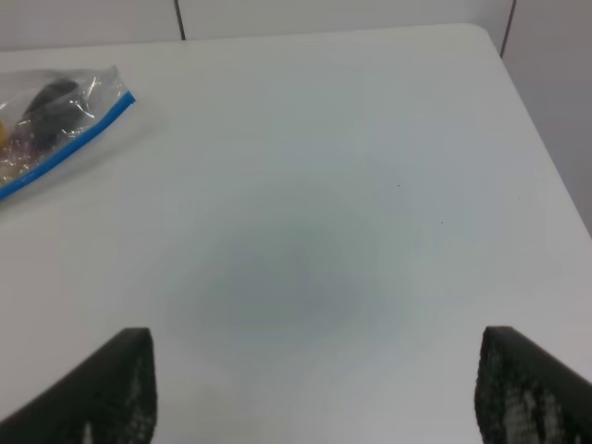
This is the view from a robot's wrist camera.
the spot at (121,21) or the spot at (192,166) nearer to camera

The spot at (192,166) is the nearer one.

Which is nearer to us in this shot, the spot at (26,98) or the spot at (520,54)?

The spot at (26,98) is nearer.

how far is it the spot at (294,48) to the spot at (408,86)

Best guess: 0.138 m.

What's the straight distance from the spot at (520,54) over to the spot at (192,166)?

Close to 0.457 m.

